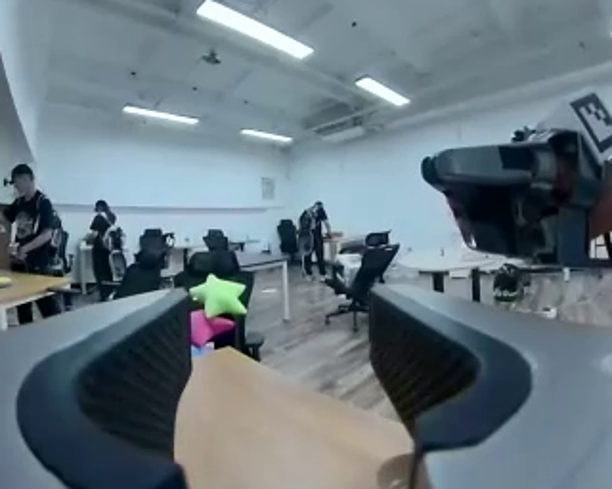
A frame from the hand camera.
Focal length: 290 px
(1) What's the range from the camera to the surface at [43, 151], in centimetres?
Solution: 361.3
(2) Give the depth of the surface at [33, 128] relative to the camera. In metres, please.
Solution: 2.712
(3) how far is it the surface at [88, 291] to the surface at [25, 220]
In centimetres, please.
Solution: 297.1
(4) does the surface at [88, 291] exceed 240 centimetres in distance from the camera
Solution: Yes.
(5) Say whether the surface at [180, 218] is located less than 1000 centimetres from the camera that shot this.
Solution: Yes.
